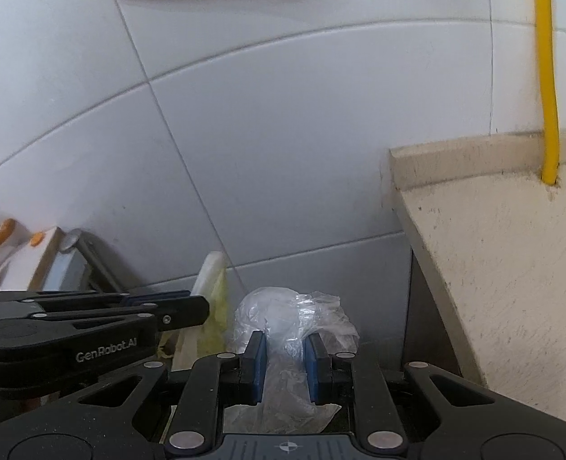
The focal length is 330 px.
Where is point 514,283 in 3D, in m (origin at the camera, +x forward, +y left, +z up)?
(0.223, -0.188, -0.039)

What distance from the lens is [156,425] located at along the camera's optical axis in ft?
0.217

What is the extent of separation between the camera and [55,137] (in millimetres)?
276

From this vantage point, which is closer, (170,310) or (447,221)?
(170,310)

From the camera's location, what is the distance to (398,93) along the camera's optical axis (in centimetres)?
27.6

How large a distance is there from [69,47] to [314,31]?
0.217 m

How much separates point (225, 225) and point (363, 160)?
158 mm

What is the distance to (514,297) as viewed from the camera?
0.215 meters

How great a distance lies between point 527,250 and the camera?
241mm

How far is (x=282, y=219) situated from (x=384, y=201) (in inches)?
4.37

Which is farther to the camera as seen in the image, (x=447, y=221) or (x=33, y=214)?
(x=33, y=214)

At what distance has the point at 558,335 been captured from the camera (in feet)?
0.582

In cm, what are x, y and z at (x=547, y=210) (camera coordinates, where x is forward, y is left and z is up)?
(26.3, -26.8, 2.8)

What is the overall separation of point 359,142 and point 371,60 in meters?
0.082

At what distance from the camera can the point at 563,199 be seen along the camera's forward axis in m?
0.267

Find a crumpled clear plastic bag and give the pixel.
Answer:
(288, 314)

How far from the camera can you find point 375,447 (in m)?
0.049

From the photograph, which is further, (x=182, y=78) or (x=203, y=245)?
(x=203, y=245)
